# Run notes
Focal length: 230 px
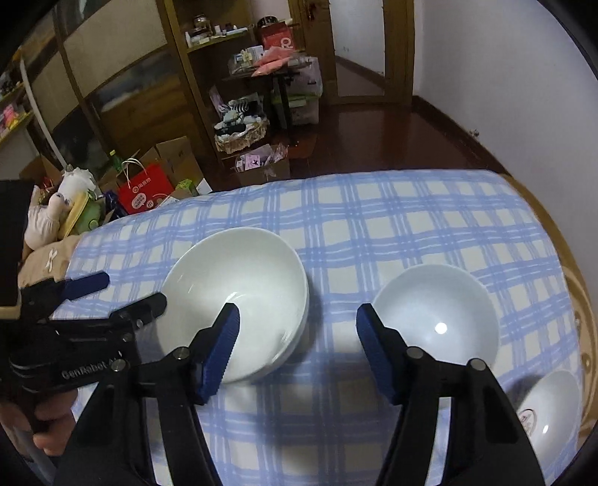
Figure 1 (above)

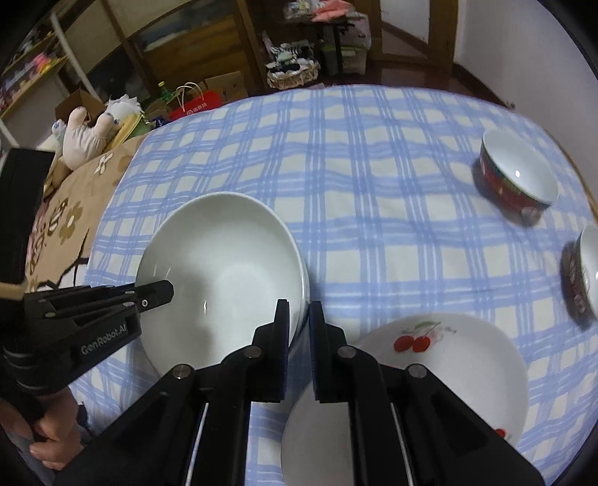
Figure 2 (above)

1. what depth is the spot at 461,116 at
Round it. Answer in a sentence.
It's about 24cm away.
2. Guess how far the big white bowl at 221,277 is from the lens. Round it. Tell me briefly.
Approximately 18cm.
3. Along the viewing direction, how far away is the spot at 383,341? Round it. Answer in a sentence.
The depth is 13cm.
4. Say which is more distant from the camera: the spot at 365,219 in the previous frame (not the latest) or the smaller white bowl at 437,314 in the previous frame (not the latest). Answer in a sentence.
The spot at 365,219 in the previous frame (not the latest) is the more distant one.
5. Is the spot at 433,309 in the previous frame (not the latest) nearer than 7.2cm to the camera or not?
no
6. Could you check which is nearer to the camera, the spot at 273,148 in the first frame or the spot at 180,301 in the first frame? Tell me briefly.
The spot at 180,301 in the first frame, it seems.
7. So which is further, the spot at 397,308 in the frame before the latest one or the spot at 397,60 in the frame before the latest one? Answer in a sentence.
The spot at 397,60 in the frame before the latest one is deeper.
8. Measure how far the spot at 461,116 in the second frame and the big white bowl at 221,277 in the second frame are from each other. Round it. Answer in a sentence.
It comes to 39cm.
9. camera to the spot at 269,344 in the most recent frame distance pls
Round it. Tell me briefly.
9cm or so.
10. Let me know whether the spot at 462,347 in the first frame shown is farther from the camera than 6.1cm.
yes
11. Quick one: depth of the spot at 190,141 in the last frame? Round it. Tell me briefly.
Estimated at 33cm.
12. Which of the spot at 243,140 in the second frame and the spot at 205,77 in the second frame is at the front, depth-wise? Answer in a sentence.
The spot at 243,140 in the second frame is closer.
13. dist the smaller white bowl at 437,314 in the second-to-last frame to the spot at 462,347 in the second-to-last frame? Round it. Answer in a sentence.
That's roughly 4cm.
